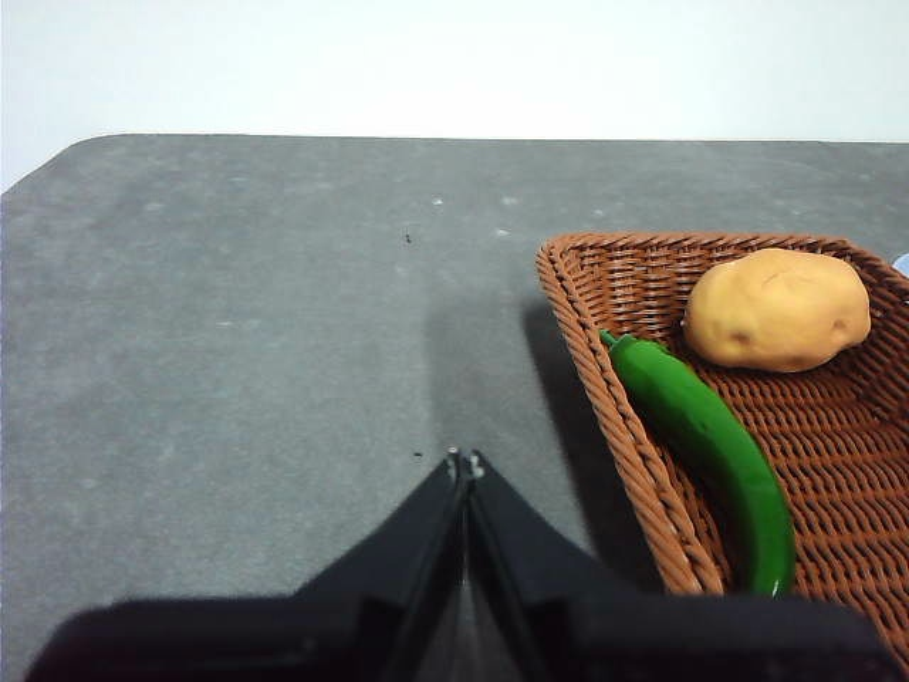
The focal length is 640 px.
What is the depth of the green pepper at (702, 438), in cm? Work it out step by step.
Physical size ≈ 12.4 cm
Edges: (644, 341), (790, 583)
Size in the image = √((790 - 644)² + (583 - 341)²) = 283 px
Distance from the camera = focal length · physical size / size in the image = 640 · 12.4 / 283 = 28.0 cm
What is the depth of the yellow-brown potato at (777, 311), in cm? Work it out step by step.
Physical size ≈ 6.3 cm
Edges: (772, 370), (784, 250)
Size in the image = √((784 - 772)² + (370 - 250)²) = 121 px
Distance from the camera = focal length · physical size / size in the image = 640 · 6.3 / 121 = 33.3 cm
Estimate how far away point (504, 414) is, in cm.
32.9
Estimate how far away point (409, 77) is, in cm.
70.5
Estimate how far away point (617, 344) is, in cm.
31.9
